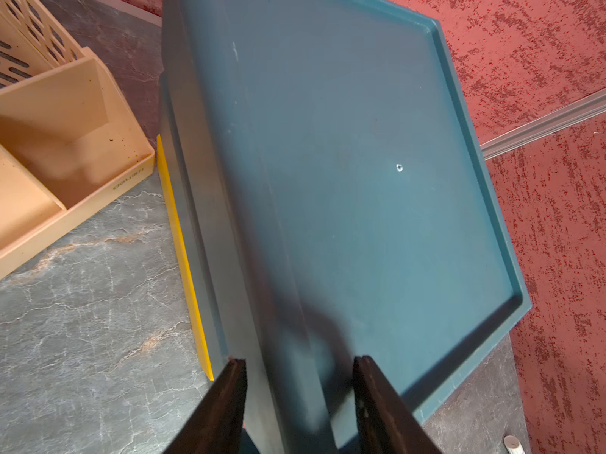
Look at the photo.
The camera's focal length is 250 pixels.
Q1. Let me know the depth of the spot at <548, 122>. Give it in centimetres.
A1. about 58.9cm

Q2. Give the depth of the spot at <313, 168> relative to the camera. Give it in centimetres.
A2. about 11.2cm

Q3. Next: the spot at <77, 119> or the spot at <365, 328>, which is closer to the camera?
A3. the spot at <365, 328>

